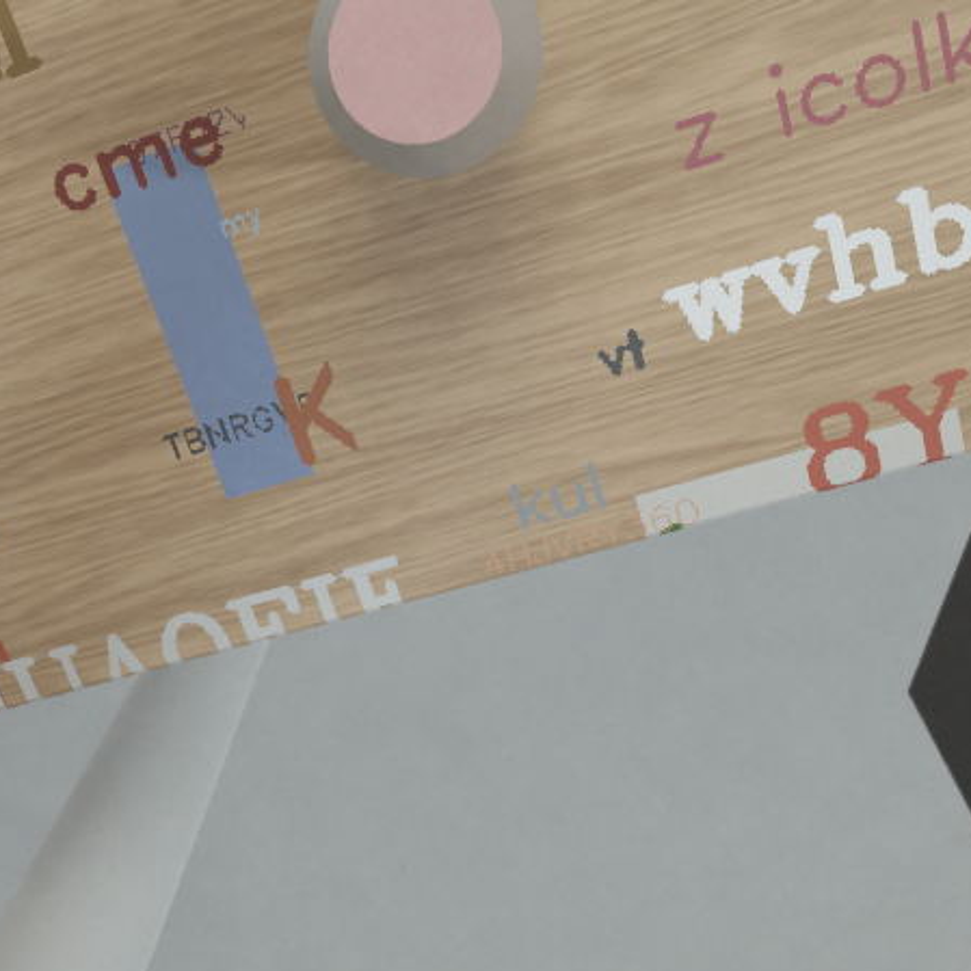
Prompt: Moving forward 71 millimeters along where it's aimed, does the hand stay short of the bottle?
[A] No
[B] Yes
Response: B

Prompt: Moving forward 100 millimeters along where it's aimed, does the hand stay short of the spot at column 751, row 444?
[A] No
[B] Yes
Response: B

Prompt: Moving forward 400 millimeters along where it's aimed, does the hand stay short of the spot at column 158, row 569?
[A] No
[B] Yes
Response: A

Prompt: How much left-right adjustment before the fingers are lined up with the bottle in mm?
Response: Right 18 millimeters

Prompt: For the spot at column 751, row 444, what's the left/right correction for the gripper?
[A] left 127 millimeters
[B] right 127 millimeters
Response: B

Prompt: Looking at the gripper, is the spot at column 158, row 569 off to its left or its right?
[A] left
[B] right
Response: A

